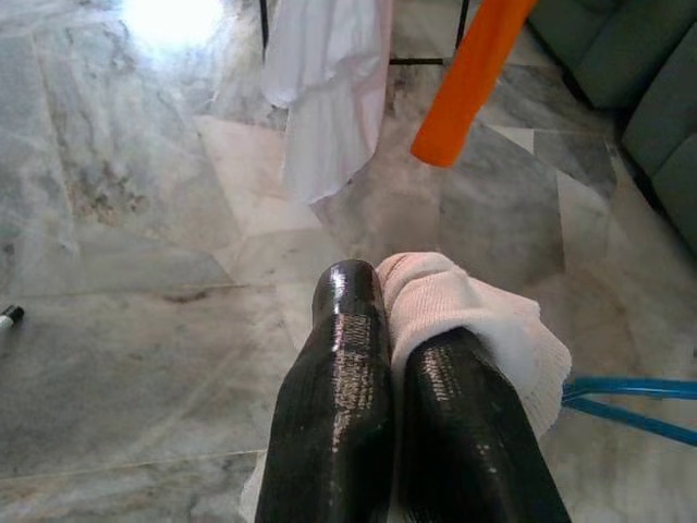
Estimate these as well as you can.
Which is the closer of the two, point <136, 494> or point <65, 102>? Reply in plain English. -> It's point <136, 494>.
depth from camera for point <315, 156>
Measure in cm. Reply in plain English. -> Close to 79 cm.
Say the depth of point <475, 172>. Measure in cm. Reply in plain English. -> Close to 108 cm.
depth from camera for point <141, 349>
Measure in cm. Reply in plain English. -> That's 76 cm.
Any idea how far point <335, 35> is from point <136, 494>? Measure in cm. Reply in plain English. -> My estimate is 71 cm.
